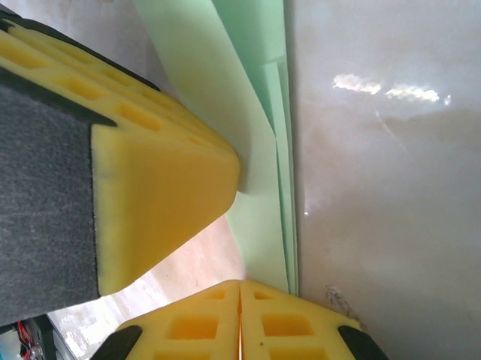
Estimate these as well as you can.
Prompt: How much more must the gripper move forward for its fingers to be level with the green paper at pixel (203,65)? (Unit: metres) Digits only.
Response: 0.020

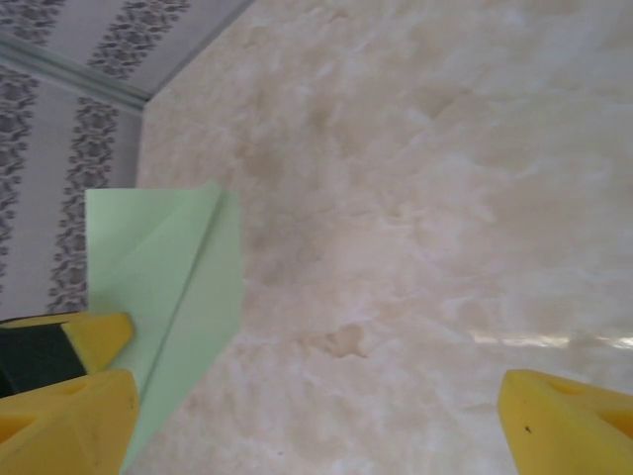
Prompt: How much more must the gripper move forward for its fingers to be level with the slim pale green paper plane at pixel (165,259)? (Unit: metres) Digits only.
Response: 0.138

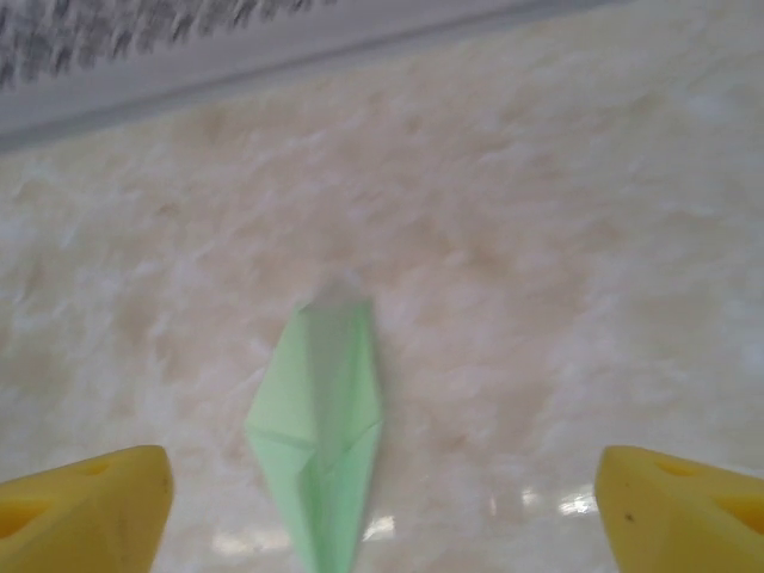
Prompt: How much more must the gripper move forward for its fingers to be level with the slim pale green paper plane at pixel (314,420)? (Unit: metres) Digits only.
Response: 0.181

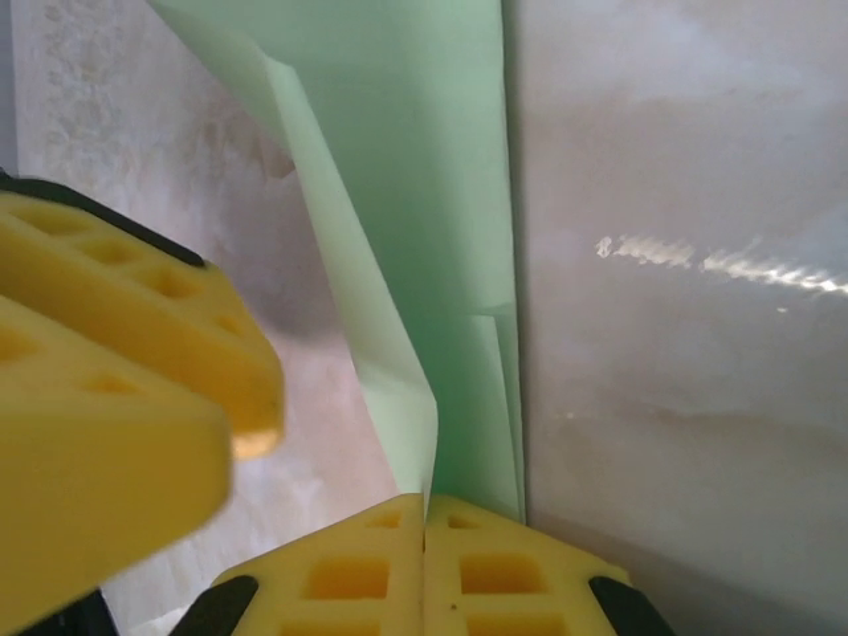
Prompt: How much more must the gripper move forward for its fingers to be level with the slim pale green paper plane at pixel (380,93)? (Unit: metres) Digits only.
Response: 0.033

